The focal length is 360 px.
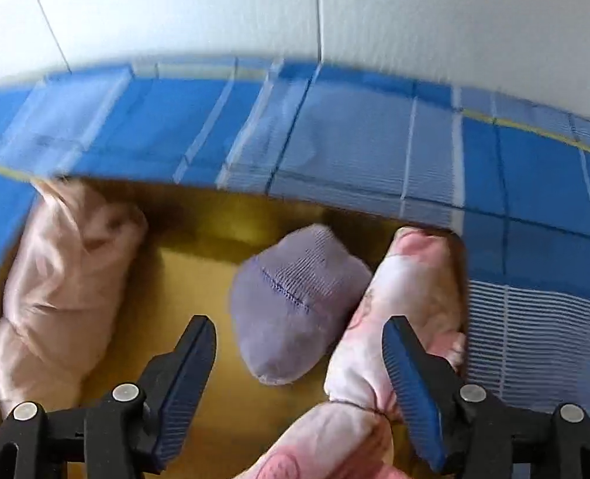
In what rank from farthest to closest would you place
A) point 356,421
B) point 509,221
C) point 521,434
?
point 509,221, point 356,421, point 521,434

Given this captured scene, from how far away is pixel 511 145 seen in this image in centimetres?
28.7

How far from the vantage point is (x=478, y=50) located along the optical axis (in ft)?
0.963

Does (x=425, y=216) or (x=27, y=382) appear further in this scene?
(x=425, y=216)

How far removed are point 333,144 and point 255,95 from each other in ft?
0.336

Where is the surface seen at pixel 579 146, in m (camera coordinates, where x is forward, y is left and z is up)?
(0.283, -0.300, 0.094)

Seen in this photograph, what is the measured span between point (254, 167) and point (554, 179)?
0.272m

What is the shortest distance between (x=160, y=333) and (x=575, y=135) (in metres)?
0.433

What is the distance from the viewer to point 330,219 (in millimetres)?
214

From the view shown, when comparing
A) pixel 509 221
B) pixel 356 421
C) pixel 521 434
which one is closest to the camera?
pixel 521 434

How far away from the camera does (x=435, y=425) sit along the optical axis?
0.069 meters

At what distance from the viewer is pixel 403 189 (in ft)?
0.892

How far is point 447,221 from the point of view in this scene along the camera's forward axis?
0.255 meters

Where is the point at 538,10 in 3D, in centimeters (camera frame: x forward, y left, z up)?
(23.2, -23.1, 21.5)

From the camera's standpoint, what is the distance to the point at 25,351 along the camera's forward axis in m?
0.172

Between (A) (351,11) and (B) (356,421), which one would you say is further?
(A) (351,11)

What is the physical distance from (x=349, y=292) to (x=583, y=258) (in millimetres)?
210

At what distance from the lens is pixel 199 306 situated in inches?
9.13

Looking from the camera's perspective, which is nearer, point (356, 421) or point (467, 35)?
point (356, 421)

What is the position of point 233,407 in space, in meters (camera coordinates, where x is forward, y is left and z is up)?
(0.198, 0.037, -0.101)

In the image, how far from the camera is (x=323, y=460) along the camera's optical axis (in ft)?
0.473

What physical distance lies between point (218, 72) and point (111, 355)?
304mm

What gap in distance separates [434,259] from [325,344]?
0.240ft
